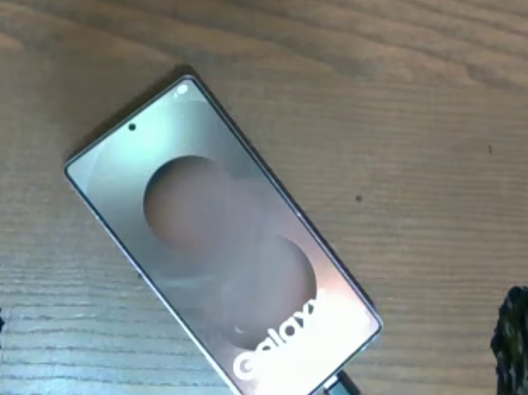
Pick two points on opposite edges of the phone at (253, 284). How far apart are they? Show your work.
True size ~ 16.5 cm
Opposite edges: (124, 116), (326, 379)
Size in pixels = sqrt((326 - 124)**2 + (379 - 116)**2) = 332 px
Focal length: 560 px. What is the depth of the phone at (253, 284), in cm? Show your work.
Distance = focal length * true size / size in pixels = 560 * 16.5 / 332 = 27.8 cm
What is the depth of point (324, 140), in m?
0.297
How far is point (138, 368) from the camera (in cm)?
26.3
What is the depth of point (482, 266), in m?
0.308
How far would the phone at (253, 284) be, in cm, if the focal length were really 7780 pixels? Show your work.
Distance = focal length * true size / size in pixels = 7780 * 16.5 / 332 = 386.7 cm
